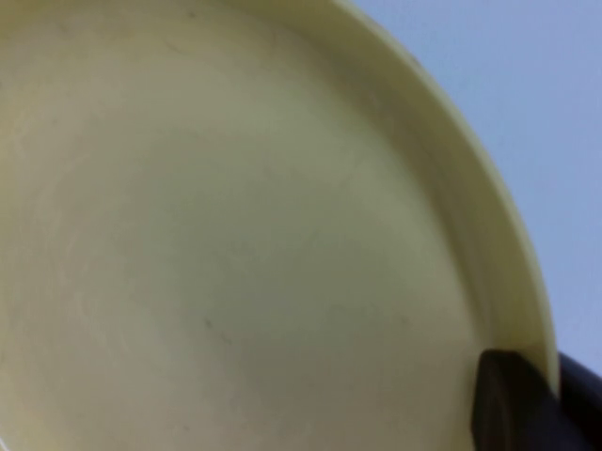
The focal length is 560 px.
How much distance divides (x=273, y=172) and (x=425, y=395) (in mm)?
66

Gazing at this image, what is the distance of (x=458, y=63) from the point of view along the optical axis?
0.290 metres

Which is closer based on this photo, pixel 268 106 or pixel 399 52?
pixel 268 106

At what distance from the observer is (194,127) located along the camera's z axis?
138 millimetres

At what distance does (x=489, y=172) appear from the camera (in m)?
0.285

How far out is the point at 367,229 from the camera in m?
0.135

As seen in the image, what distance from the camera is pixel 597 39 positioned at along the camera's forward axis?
260 mm

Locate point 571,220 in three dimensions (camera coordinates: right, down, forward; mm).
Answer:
(132, -6, 271)

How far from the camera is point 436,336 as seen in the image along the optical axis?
0.136 meters

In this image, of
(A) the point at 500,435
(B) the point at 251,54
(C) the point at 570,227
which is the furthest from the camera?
(C) the point at 570,227

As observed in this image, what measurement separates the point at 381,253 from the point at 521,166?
0.574ft

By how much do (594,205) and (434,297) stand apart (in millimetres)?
171

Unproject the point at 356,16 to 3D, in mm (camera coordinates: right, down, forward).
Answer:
(33, -110, 291)

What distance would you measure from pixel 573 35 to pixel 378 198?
19.0 centimetres

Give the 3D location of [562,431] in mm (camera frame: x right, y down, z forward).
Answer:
(40, 29, 84)

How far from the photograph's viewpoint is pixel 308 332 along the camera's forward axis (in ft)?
0.468

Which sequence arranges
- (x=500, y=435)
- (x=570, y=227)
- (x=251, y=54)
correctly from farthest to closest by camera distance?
1. (x=570, y=227)
2. (x=251, y=54)
3. (x=500, y=435)

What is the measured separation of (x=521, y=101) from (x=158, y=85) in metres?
0.203

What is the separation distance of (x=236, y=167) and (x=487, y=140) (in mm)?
187

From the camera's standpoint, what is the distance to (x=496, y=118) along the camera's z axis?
284mm

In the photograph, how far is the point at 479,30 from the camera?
0.934ft

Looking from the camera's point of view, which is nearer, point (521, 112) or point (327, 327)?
point (327, 327)

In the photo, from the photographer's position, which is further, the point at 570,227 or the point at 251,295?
the point at 570,227
